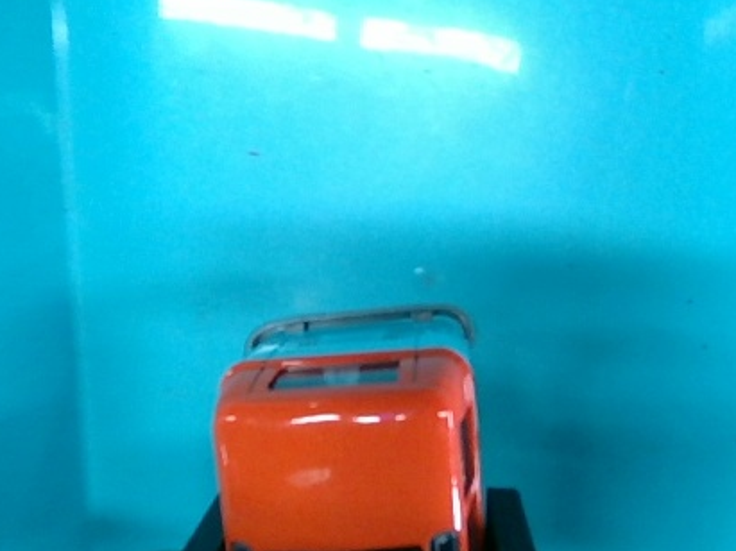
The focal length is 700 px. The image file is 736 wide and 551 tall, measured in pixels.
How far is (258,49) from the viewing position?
0.658ft

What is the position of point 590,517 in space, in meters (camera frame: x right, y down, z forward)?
(0.071, 0.078, 0.217)

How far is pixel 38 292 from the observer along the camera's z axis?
20.4 centimetres

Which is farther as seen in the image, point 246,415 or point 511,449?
point 511,449

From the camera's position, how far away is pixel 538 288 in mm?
206

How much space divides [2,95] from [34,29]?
2.3 cm

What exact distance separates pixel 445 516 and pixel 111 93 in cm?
15.4

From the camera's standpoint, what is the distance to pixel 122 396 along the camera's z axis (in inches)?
8.70

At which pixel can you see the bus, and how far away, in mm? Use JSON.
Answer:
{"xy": [346, 467], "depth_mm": 121}

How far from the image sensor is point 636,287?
0.666ft

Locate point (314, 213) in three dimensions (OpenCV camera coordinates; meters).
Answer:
(-0.016, -0.018, 0.208)

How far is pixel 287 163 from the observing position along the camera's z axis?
0.676 feet

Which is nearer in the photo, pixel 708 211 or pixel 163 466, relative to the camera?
pixel 708 211

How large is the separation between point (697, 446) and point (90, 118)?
0.685 feet

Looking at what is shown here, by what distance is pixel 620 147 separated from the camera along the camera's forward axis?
19.7 centimetres

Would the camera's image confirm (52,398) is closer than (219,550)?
No

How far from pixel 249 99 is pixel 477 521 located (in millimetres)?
134

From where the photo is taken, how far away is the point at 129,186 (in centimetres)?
21.0
